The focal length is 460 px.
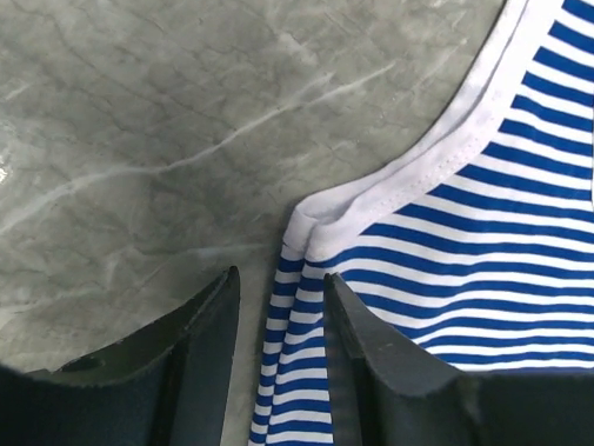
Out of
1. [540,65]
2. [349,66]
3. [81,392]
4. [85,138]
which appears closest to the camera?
[81,392]

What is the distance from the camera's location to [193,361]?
89mm

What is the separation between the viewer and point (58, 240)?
0.127 m

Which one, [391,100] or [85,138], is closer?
[85,138]

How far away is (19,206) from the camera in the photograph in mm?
120

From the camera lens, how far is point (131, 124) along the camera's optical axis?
12.3 cm

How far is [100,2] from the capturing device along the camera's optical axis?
11.1 cm

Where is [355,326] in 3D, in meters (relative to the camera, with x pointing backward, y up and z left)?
(-0.097, -0.022, -0.012)

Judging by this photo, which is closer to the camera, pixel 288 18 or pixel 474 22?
pixel 288 18

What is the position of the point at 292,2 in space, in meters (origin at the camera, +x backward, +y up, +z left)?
(-0.128, 0.061, 0.001)

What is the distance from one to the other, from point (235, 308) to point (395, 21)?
10.1 centimetres

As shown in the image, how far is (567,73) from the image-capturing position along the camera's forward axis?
0.170 m

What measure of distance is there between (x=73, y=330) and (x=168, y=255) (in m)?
0.036

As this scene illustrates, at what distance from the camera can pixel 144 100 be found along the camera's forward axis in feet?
0.401

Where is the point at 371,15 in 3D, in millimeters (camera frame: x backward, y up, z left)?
(-137, 62, -22)

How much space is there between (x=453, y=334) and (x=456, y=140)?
90 millimetres

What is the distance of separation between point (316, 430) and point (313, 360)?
3.8 centimetres

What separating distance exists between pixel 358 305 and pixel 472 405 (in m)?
0.081

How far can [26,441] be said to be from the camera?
0.137 ft

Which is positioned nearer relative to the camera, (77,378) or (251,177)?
(77,378)

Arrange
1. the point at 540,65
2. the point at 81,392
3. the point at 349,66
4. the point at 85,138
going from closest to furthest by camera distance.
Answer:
1. the point at 81,392
2. the point at 85,138
3. the point at 349,66
4. the point at 540,65

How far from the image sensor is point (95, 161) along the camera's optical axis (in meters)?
0.123
